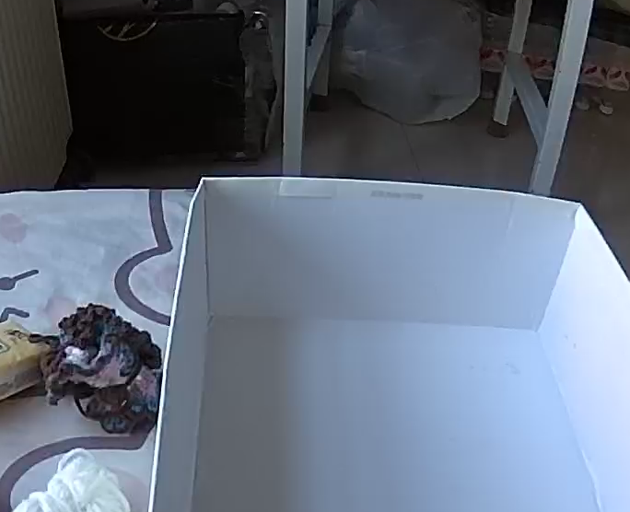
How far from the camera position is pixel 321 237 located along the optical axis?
45.6 centimetres

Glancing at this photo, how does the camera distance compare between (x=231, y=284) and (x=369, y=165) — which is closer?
(x=231, y=284)

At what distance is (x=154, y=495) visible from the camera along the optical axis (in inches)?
9.49

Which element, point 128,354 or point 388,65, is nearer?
point 128,354

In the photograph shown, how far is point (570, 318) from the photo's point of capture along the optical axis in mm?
453

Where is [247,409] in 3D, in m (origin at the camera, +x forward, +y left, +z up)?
(0.420, 0.042, -0.096)

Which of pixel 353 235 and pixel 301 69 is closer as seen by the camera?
pixel 353 235

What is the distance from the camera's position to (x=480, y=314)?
499 mm

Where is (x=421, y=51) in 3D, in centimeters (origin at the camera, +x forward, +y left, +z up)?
(114.0, -18.6, 35.8)

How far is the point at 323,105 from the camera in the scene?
1.222 meters

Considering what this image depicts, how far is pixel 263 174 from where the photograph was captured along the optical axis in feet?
3.284

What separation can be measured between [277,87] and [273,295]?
605 millimetres

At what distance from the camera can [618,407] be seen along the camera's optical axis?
1.231 feet

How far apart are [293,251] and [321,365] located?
7.8 centimetres

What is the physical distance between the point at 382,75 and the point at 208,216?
79.8 cm

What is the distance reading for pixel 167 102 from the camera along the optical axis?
959mm

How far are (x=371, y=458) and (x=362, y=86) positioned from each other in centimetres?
90.7

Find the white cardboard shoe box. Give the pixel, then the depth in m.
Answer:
(399,436), 0.411 m
